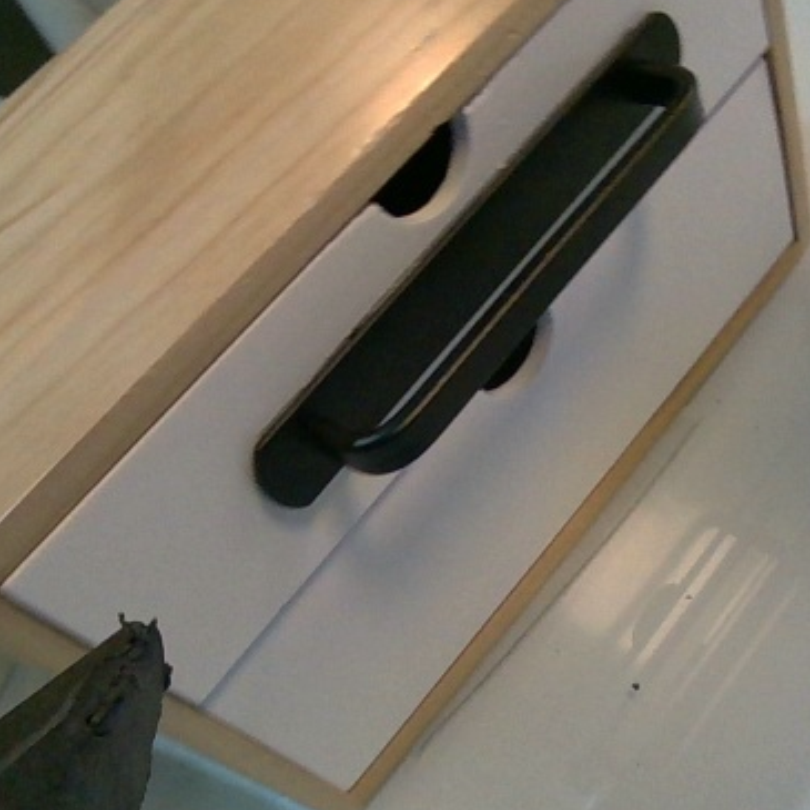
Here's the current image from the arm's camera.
Question: Estimate the physical length of the handle from the picture. Use metres. Digits only.
Answer: 0.178

Question: From where this photo was taken, how far away is the drawer seen at <176, 540> in metres? Digits only.
Answer: 0.236

